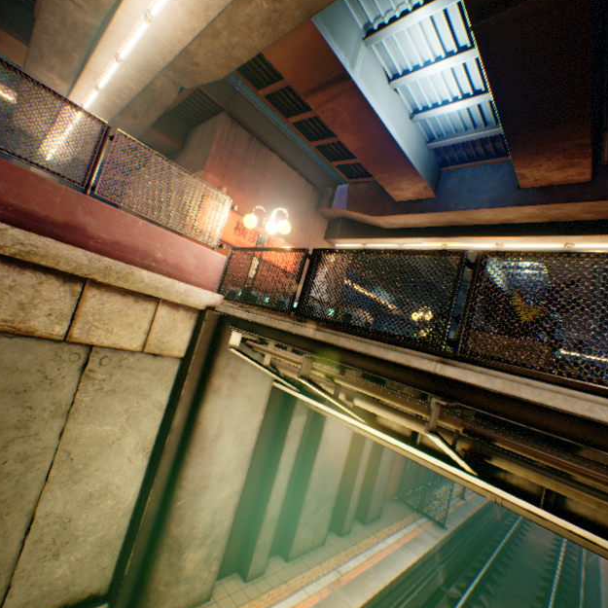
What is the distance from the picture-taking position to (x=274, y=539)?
8418 mm

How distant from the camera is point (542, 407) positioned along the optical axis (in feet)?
9.22

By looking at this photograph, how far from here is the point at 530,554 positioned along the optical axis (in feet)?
49.9

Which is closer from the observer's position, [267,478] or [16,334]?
[16,334]

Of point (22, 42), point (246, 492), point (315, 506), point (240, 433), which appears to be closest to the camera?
point (240, 433)

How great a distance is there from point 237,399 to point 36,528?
3.66 meters

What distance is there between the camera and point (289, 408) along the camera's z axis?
309 inches

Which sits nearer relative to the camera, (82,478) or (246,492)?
(82,478)

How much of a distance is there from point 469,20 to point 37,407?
1155cm

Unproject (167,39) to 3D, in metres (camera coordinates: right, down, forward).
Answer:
(-3.58, -6.95, 8.17)

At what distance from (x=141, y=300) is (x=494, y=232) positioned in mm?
14478

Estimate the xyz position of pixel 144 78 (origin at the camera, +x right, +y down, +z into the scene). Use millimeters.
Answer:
(-5097, -7213, 9931)

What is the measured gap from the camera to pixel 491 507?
59.5ft

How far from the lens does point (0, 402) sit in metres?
4.48

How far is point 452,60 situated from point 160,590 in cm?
1506

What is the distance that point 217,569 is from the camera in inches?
263

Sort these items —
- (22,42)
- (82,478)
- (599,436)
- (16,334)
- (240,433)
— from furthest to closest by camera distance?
(22,42) → (240,433) → (82,478) → (16,334) → (599,436)

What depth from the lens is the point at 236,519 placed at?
7.36 metres

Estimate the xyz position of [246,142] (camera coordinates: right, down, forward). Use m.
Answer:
(-2.92, -8.23, 15.85)

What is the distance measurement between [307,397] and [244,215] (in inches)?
475

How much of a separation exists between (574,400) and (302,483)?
7.79 m

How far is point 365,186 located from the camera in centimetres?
1770

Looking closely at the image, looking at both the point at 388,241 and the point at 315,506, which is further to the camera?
the point at 388,241
